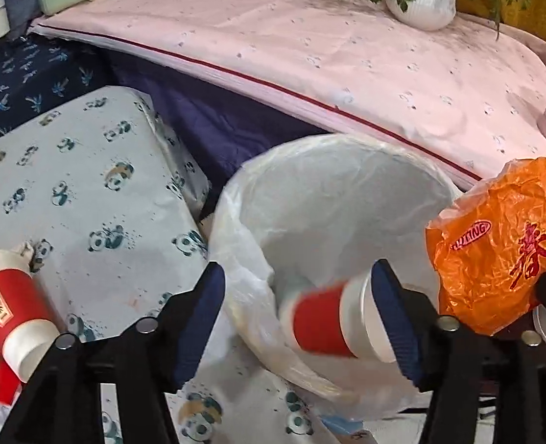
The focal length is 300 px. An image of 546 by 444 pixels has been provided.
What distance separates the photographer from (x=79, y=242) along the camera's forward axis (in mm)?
228

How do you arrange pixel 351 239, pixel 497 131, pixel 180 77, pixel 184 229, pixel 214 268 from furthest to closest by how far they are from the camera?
1. pixel 180 77
2. pixel 351 239
3. pixel 497 131
4. pixel 184 229
5. pixel 214 268

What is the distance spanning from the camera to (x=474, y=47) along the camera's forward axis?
18.46 inches

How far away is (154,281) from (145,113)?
25.2 cm

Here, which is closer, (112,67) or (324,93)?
(324,93)

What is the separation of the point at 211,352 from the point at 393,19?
66.7 cm

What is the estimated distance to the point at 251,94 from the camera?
33.4cm

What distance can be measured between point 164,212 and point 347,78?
0.248 m

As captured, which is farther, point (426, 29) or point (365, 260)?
point (426, 29)

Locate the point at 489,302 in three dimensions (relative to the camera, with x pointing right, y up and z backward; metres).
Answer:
(0.109, -0.045, -0.122)

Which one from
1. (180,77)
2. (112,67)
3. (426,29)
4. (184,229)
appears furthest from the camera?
(112,67)

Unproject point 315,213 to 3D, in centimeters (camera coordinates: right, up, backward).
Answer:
(5.3, 1.0, -37.3)

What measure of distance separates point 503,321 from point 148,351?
0.166m

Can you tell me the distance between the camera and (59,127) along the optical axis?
31.3 centimetres

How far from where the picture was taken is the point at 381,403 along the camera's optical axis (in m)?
0.160

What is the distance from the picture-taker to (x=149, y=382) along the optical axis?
0.195 feet

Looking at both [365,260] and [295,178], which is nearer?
[295,178]

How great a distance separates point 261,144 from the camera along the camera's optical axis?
647 millimetres

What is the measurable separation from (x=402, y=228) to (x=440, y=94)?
0.190 metres

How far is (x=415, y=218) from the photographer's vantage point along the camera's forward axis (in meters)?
0.320

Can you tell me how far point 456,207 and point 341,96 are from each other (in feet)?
0.659

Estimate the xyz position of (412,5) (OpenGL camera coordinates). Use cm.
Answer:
(27.1, 42.1, -43.1)

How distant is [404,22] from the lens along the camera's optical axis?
48.5cm
